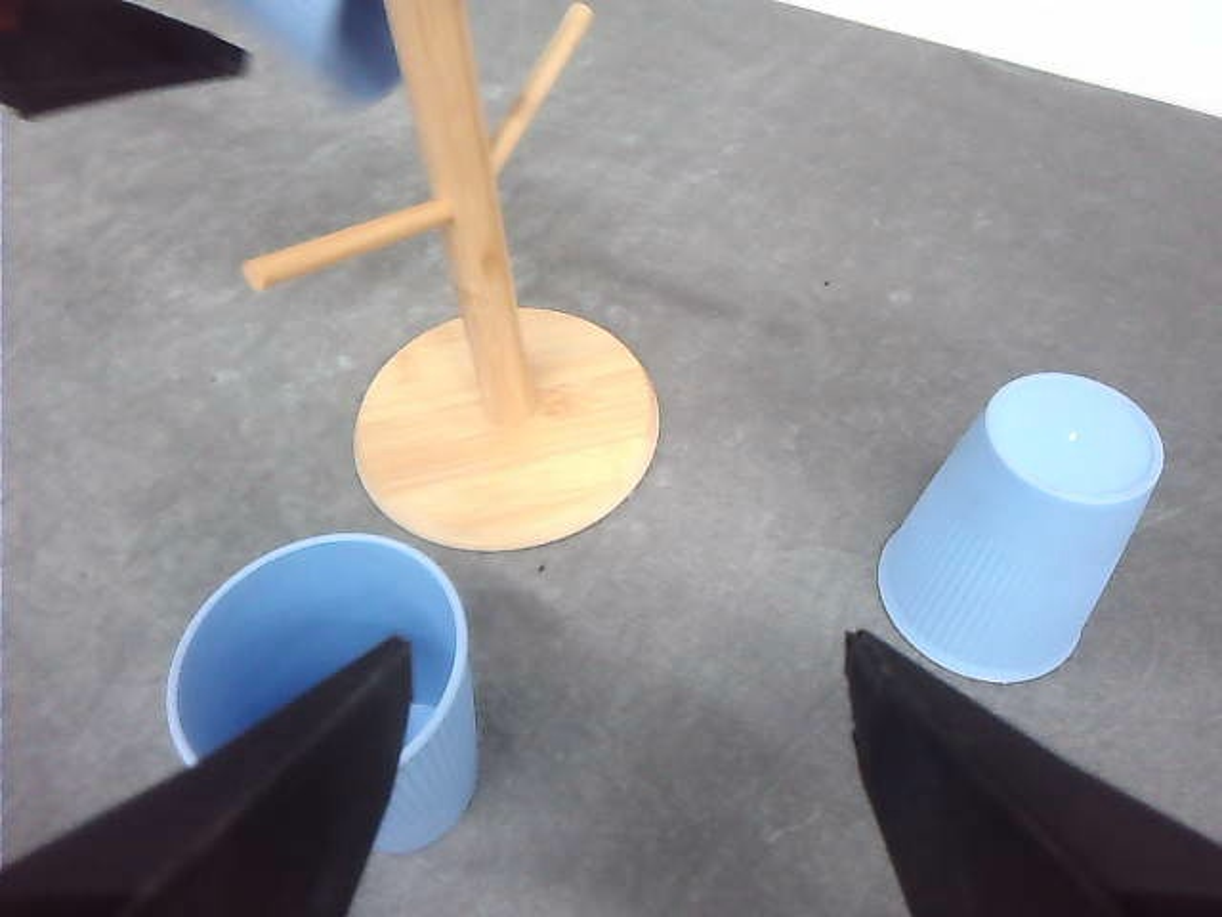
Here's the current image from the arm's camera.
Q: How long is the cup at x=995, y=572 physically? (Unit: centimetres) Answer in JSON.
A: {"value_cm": 12.6}
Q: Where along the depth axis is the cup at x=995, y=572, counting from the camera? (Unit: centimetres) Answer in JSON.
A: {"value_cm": 31.1}
